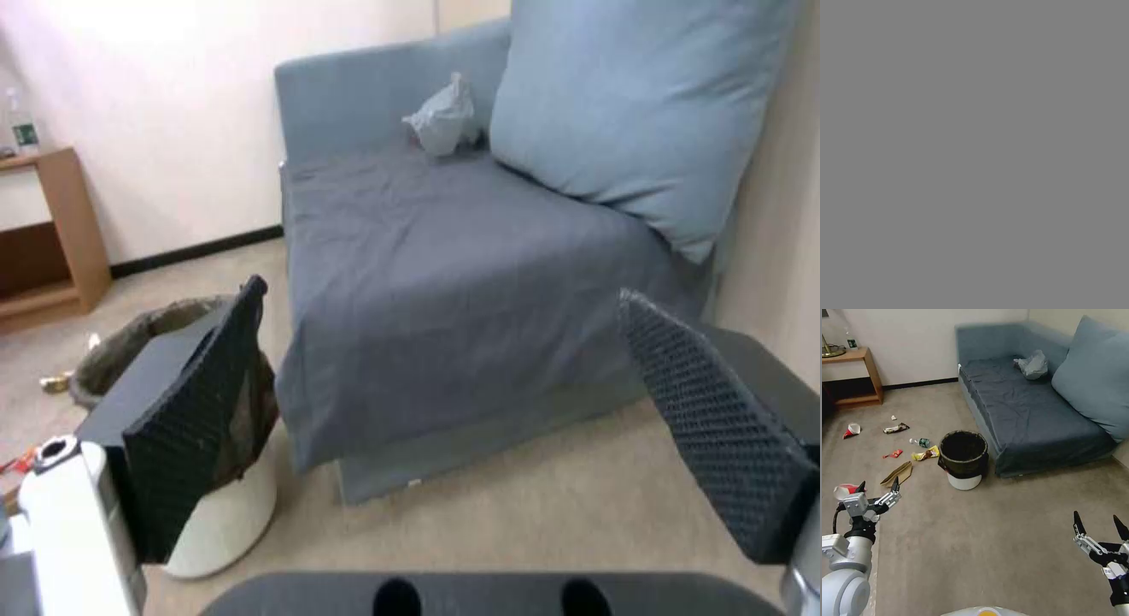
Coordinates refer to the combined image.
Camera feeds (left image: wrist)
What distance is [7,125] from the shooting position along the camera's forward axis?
147.9 centimetres

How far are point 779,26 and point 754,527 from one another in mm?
723

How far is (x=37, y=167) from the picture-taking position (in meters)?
1.303

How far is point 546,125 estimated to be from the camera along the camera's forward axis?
0.839 meters

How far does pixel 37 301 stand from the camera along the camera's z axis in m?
1.416

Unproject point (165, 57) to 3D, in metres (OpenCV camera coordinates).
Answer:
(-0.949, -0.725, 1.576)

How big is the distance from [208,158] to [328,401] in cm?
148.9

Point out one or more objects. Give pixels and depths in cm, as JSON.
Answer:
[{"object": "trash can", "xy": [226, 514], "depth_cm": 59.1}]

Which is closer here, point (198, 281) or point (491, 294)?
point (491, 294)

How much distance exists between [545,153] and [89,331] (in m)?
1.447

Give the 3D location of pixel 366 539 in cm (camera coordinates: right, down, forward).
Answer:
(-6.8, 26.1, 62.5)

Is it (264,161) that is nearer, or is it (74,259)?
(74,259)

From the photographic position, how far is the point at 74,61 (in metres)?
1.492

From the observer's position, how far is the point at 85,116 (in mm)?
1547

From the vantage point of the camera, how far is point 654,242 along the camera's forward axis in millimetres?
659

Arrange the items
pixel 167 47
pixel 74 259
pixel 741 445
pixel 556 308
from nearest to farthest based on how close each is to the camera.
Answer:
pixel 741 445
pixel 556 308
pixel 74 259
pixel 167 47

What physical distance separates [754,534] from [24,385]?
60.39 inches

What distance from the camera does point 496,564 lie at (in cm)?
56.6
